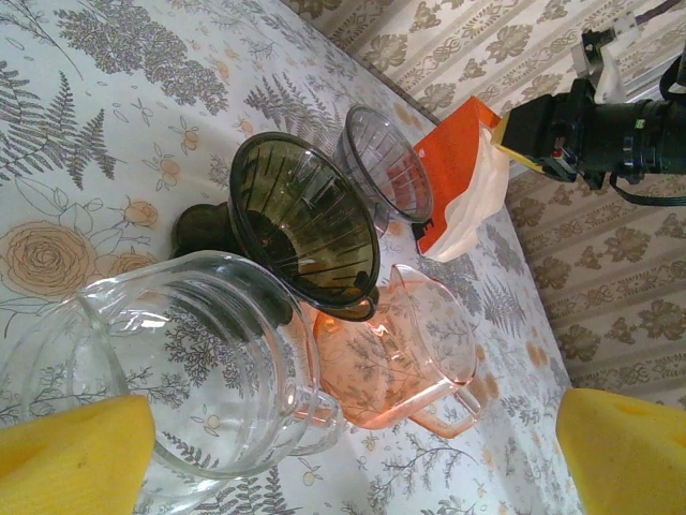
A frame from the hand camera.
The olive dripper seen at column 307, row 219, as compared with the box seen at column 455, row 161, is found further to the left in the image.
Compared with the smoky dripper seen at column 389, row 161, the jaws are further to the left in the image.
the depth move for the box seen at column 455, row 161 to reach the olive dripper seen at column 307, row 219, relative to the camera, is closer
